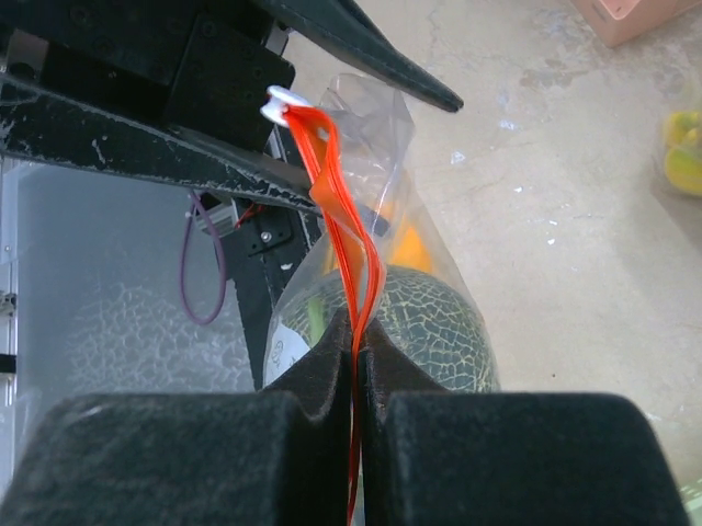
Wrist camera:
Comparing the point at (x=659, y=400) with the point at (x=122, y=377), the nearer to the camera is the point at (x=659, y=400).
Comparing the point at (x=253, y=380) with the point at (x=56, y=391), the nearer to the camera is the point at (x=253, y=380).
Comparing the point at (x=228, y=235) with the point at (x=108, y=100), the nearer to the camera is the point at (x=108, y=100).
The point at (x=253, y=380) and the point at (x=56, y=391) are 33.0cm apart.
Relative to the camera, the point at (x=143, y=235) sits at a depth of 65.0cm.
